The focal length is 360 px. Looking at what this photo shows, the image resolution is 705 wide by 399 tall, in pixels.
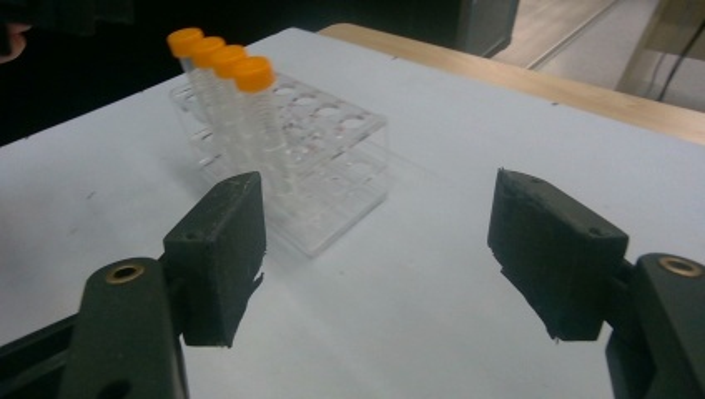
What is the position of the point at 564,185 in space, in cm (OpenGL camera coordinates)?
(16.6, 1.1, -28.0)

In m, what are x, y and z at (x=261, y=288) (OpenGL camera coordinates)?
(-0.058, -0.057, -0.233)

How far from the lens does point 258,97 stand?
19.3 cm

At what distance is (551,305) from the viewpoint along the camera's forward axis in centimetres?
7.9

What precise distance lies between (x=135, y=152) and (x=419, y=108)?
0.285m

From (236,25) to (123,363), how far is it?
0.974 metres

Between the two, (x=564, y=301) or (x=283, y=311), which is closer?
(x=564, y=301)

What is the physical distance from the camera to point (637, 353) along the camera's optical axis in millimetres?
63

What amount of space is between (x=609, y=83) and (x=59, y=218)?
211.5 cm

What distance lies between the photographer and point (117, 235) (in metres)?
0.274

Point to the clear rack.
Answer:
[333,157]

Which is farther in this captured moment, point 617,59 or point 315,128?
point 617,59

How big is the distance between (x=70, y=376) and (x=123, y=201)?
0.296 metres

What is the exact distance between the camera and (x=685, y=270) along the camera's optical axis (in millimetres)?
64

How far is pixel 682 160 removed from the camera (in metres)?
0.291

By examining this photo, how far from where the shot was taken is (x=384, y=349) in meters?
0.200

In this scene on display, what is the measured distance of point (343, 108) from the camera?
0.814ft

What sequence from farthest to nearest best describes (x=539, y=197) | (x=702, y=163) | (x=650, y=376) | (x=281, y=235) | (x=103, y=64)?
1. (x=103, y=64)
2. (x=702, y=163)
3. (x=281, y=235)
4. (x=539, y=197)
5. (x=650, y=376)
